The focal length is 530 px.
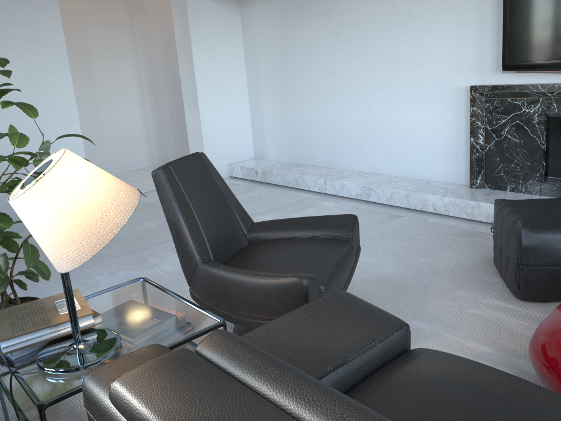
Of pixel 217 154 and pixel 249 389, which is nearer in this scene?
pixel 249 389

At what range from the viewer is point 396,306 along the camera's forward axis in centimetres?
257

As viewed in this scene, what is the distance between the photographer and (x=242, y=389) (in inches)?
40.1

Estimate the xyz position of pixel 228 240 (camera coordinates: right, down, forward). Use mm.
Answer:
(-245, 141, 2490)

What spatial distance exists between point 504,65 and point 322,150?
80.3 inches

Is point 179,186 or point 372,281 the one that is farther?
point 372,281

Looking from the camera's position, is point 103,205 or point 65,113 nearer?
point 103,205

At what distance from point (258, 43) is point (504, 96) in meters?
2.78

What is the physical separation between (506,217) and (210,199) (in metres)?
1.48

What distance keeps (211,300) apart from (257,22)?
4.05m

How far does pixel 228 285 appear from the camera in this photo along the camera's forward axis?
2068mm

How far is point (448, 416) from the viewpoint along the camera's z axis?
1.26 m

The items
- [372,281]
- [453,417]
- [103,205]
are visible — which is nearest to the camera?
[453,417]

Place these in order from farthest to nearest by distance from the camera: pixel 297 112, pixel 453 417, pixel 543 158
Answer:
pixel 297 112 > pixel 543 158 > pixel 453 417

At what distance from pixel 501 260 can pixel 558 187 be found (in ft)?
3.74

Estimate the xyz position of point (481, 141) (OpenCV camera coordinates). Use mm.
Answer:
(1480, -510, 3854)

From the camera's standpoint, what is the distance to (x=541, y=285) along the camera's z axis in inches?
97.0

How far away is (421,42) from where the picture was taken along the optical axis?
4.08 m

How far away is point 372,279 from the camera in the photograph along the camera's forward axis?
2906 millimetres

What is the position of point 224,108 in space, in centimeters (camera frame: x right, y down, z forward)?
(-61, -111, 569)

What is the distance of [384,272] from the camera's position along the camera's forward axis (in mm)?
2985

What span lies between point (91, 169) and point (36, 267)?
1.08 meters

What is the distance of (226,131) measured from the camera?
18.9 ft
